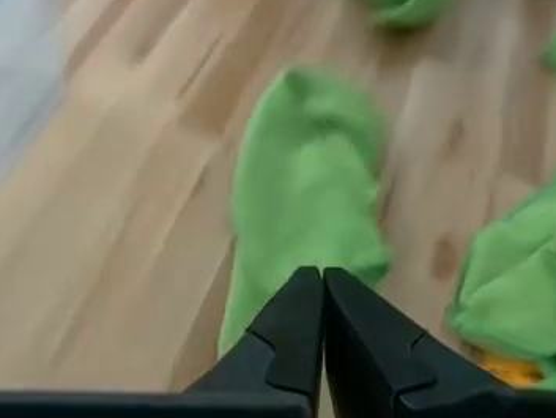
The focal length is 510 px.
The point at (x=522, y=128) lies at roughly 461 millimeters from the camera.
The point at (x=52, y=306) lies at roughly 330 millimeters from the camera.
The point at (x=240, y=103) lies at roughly 431 millimeters from the camera.
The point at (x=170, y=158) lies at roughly 395 millimeters from the camera.
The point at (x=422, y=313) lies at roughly 363 millimeters from the camera.
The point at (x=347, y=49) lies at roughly 479 millimeters from the camera.
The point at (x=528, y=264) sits 366 millimeters from the camera.
